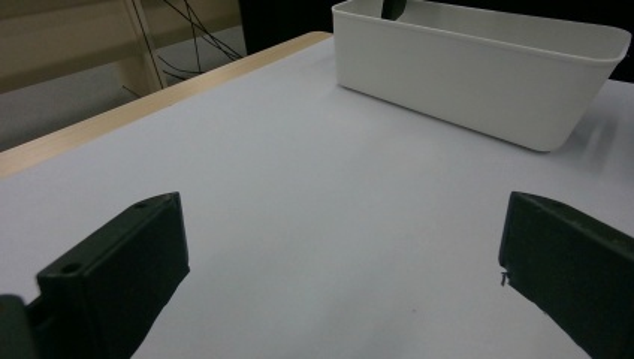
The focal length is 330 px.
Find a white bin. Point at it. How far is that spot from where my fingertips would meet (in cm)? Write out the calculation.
Where the fingertips would meet: pixel (344, 201), depth ≈ 11.4 cm
White bin: pixel (503, 72), depth ≈ 29.2 cm
Ahead = object depth − fingertip depth = 29.2 − 11.4 = 17.8 cm
Right of the fingertips ≈ 15.9 cm
Down from the fingertips ≈ -10.5 cm
Total distance = √(ahead² + right² + down²) = √(17.8² + 15.9² + (-10.5)²) = 26.1 cm
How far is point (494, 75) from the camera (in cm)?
29.8
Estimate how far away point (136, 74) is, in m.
1.667
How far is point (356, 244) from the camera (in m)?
0.237
